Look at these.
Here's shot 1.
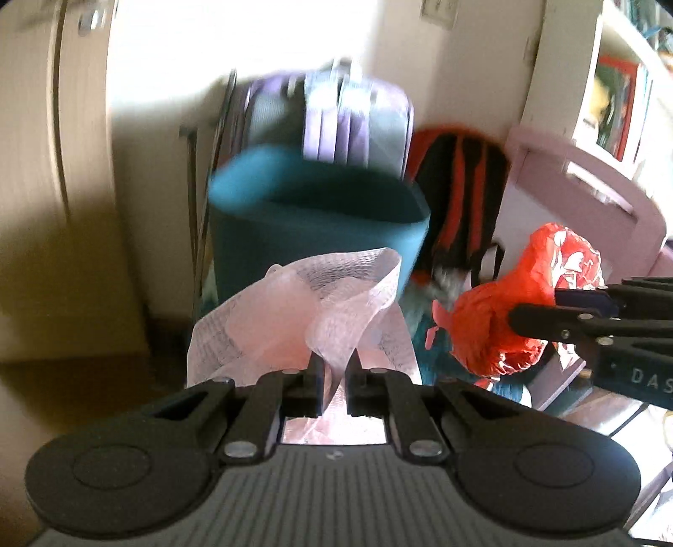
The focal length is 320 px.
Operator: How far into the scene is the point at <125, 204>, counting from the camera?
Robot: 66.2 centimetres
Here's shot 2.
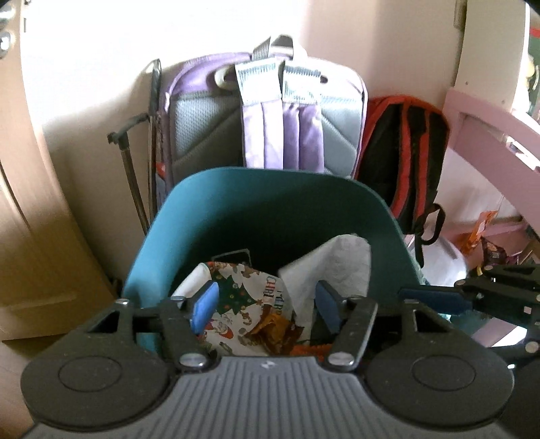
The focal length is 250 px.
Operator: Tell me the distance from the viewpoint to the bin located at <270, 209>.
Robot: 31.5 centimetres
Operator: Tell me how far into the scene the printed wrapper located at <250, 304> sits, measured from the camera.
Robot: 30.1 centimetres
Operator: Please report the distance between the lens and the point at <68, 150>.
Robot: 43.6 centimetres
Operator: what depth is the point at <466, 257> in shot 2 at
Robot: 72.7 centimetres
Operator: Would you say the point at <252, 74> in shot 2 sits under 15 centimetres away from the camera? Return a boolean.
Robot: false
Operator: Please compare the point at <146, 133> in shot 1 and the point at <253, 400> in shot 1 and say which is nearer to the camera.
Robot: the point at <253, 400> in shot 1
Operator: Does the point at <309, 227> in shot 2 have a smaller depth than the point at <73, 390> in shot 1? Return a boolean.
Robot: true
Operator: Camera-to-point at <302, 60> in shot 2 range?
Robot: 25.7 centimetres
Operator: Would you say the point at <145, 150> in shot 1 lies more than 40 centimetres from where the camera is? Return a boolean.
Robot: true
